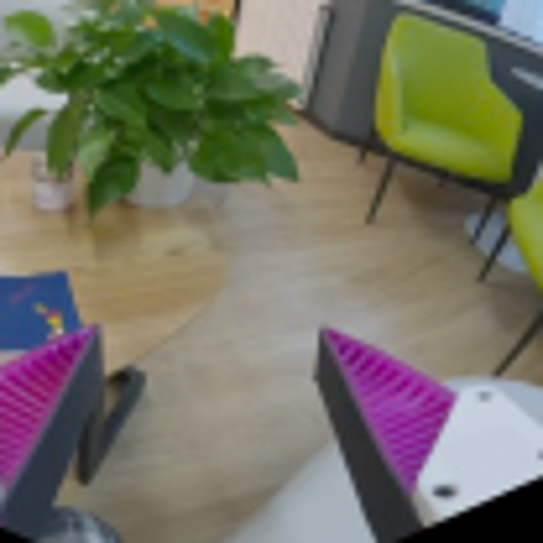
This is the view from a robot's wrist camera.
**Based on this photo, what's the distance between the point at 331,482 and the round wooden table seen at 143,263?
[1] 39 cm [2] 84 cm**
1

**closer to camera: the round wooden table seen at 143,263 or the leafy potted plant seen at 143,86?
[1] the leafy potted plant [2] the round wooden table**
1

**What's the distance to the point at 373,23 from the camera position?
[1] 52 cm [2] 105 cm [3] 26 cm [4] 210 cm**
4

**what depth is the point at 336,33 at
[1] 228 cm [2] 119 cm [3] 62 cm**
1

